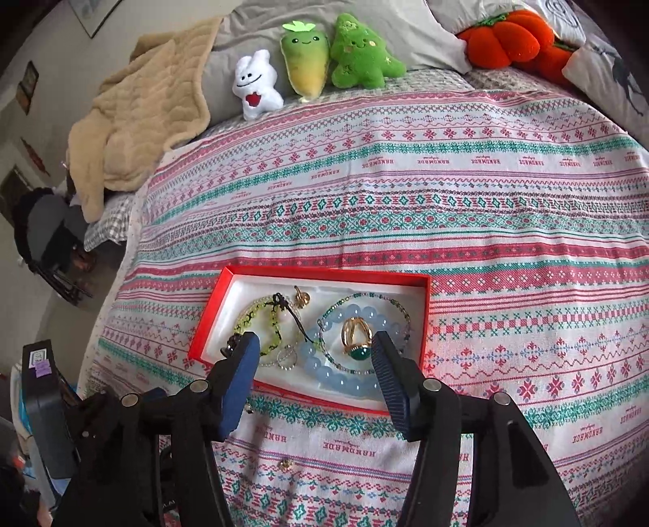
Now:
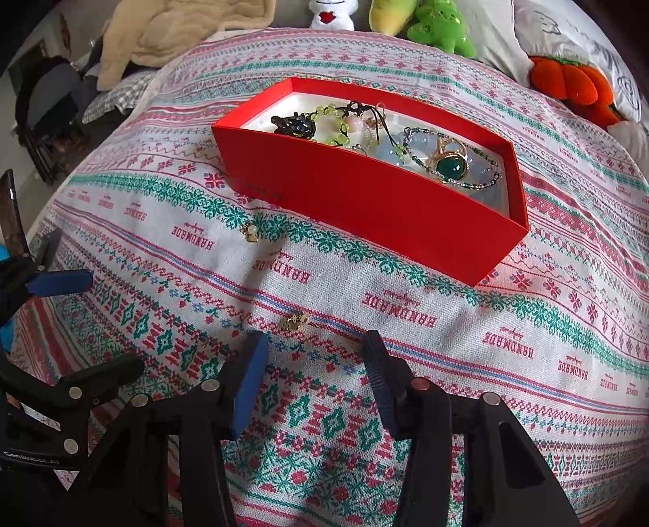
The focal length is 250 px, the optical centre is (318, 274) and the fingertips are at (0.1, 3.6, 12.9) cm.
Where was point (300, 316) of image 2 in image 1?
[287, 460]
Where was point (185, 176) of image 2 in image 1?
[190, 370]
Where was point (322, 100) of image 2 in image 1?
[258, 283]
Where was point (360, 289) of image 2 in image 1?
[319, 440]
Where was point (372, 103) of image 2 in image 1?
[296, 278]
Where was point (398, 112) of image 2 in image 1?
[319, 280]
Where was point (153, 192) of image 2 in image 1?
[173, 381]
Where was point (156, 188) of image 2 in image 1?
[174, 379]
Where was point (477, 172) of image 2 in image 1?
[392, 333]
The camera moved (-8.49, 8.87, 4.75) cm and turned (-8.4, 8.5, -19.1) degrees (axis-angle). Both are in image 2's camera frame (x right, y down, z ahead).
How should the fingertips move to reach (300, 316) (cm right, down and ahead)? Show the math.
In image 1: (287, 460)
Lens distortion: too large to triangulate
Depth ≈ 12.4 cm
Right of the camera = (x - centre x) · depth / focal length = (300 - 318) · 12.4 / 250 = -0.9 cm
Down from the camera = (y - centre y) · depth / focal length = (316 - 274) · 12.4 / 250 = 2.1 cm
Offset = (right, down, depth) - fingertips = (-0.9, 2.1, 12.4) - (0.1, 3.6, 12.9) = (-1.0, -1.5, -0.5) cm
Would closing now pinch that exact spot? maybe
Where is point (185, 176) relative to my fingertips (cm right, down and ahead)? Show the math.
In image 1: (190, 370)
Lens distortion: too large to triangulate
Depth ≈ 16.2 cm
Right of the camera ≈ -10.1 cm
Down from the camera ≈ -7.5 cm
Offset = (right, down, depth) - fingertips = (-10.1, -7.5, 16.2) - (0.1, 3.6, 12.9) = (-10.2, -11.1, 3.3) cm
Would closing now pinch that exact spot? no
